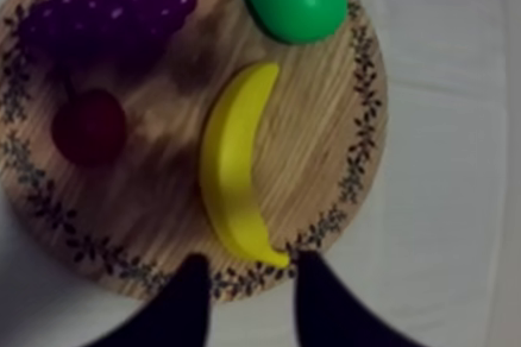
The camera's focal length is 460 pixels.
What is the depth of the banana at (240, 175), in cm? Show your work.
Actual size ≈ 12.2 cm
Edges: (236, 75), (245, 258)
Apparent size = √((245 - 236)² + (258 - 75)²) = 183 px
Depth = focal length × actual size / apparent size = 460 × 12.2 / 183 = 30.7 cm
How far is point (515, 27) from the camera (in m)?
0.45
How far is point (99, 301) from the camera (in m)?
0.29
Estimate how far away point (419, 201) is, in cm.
41.0
